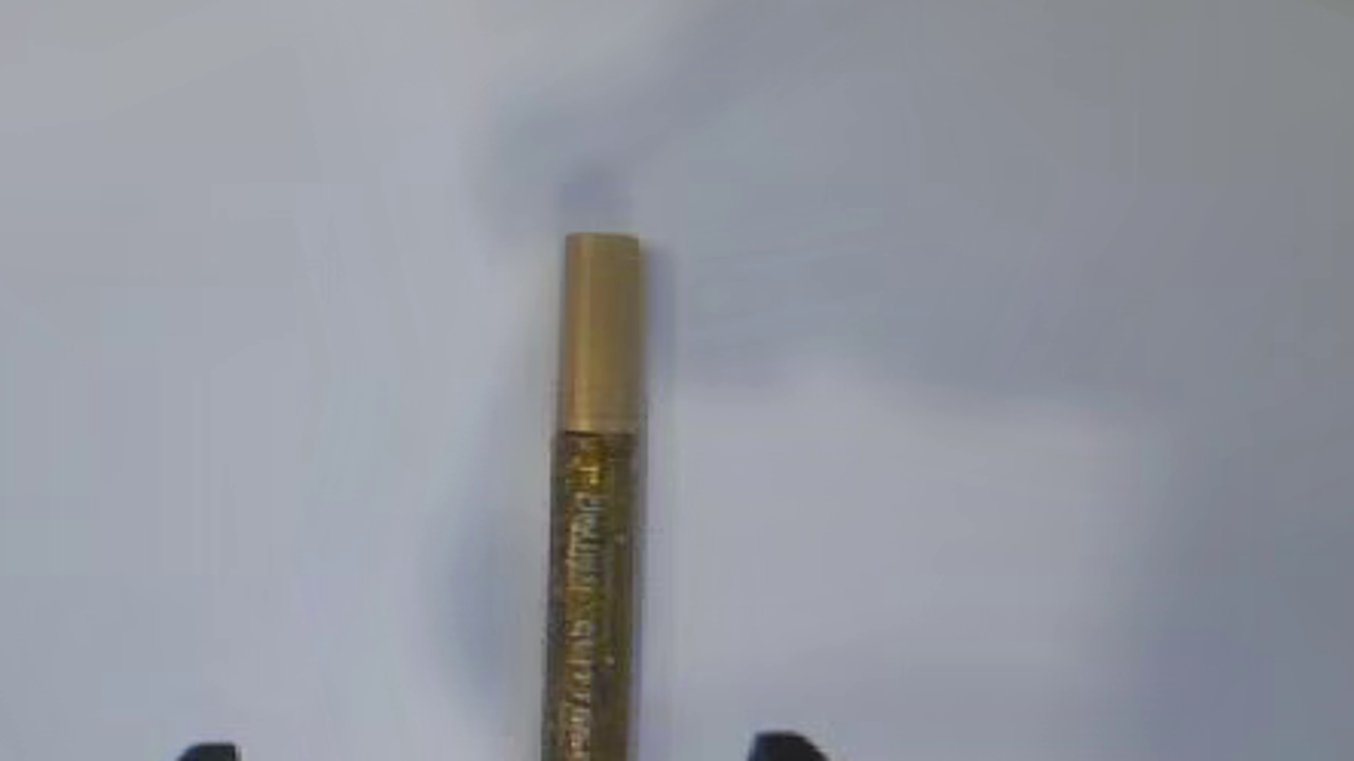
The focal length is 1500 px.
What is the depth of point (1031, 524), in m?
0.250
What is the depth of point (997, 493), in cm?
25.0
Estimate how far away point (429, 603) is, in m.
0.265
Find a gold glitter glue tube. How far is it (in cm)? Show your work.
Position in the image: (597, 441)
Edges: (548, 624), (634, 627)
Size in pixels = sqrt((634 - 548)**2 + (627 - 624)**2) = 86 px
Physical size ~ 1.5 cm
Depth = focal length * physical size / size in pixels = 1500 * 1.5 / 86 = 26.2 cm
